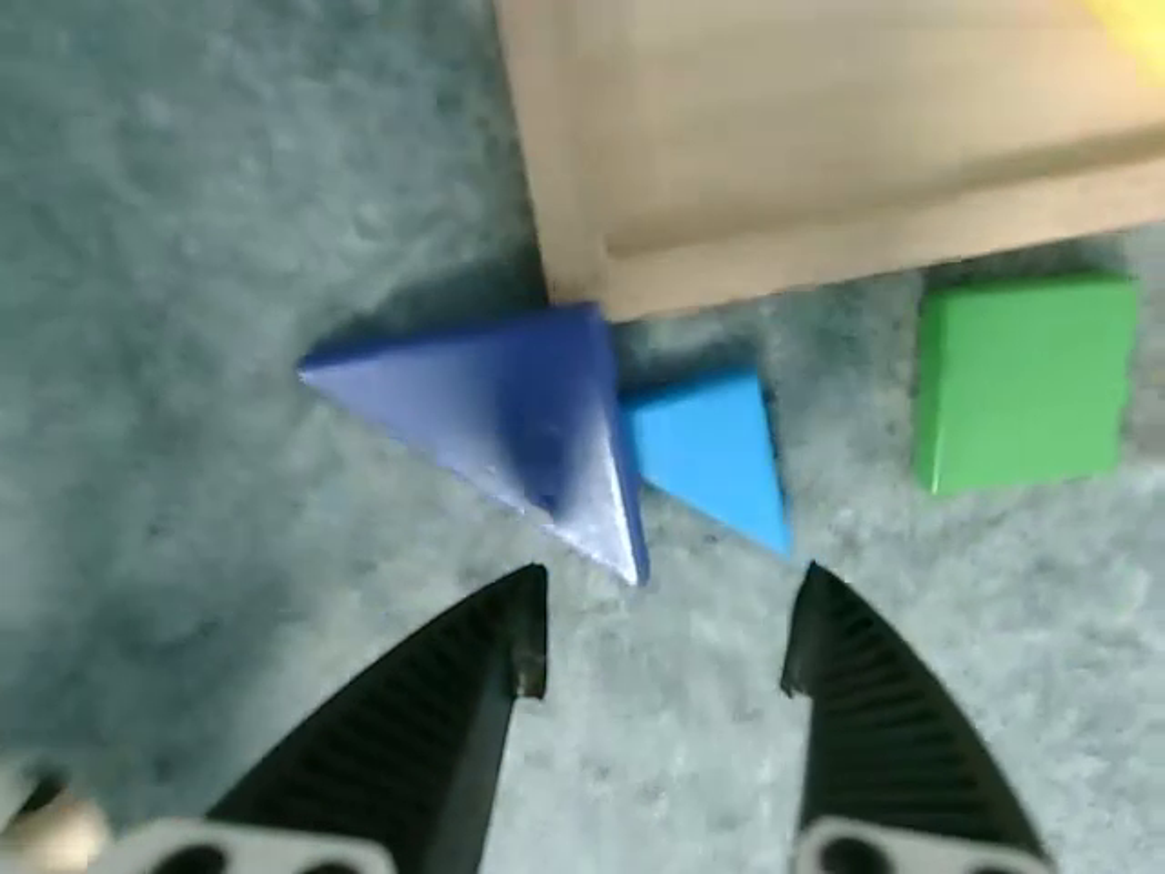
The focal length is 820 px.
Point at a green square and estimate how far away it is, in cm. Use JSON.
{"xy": [1022, 359], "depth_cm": 14.1}
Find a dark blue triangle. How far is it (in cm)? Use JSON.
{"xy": [506, 401], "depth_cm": 13.1}
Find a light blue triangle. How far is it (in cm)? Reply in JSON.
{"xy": [701, 437], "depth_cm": 14.0}
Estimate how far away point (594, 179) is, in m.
0.128
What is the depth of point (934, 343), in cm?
14.1
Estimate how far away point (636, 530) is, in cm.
14.3
